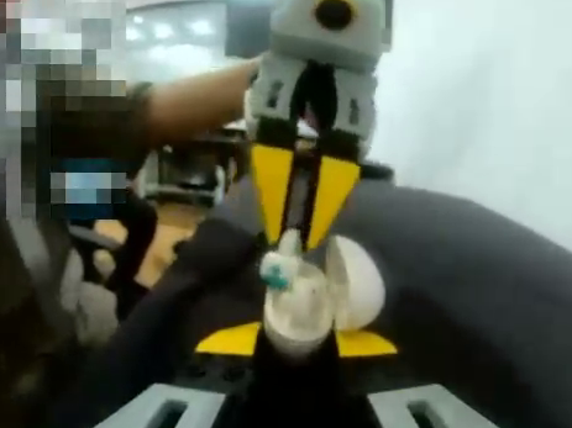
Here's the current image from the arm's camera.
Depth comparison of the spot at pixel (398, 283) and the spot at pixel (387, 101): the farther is the spot at pixel (387, 101).
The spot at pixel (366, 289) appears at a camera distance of 94 mm.
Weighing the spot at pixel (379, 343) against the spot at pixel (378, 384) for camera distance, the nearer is the spot at pixel (378, 384).
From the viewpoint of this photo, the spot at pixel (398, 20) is 1125 mm away.
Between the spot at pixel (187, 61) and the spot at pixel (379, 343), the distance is 2797 mm.
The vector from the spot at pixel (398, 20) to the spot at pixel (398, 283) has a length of 1626 mm.
